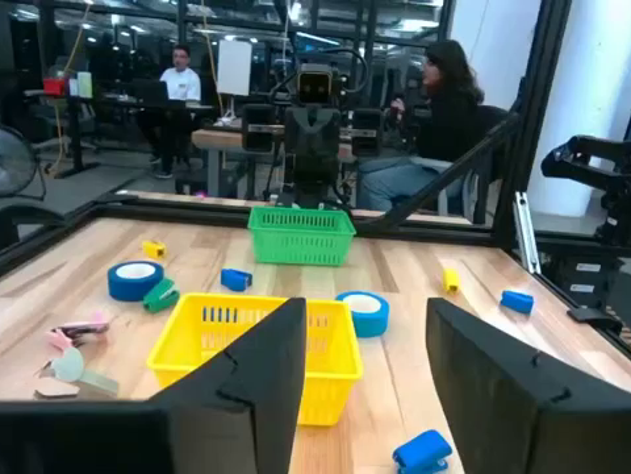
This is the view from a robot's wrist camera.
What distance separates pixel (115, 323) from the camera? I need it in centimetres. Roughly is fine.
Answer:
45 cm
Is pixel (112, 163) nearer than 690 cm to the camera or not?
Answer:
Yes
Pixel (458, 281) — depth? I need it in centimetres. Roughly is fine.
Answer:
59 cm
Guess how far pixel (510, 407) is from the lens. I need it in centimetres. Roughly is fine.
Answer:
7 cm
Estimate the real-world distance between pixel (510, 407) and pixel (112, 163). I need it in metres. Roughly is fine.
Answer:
5.06 m
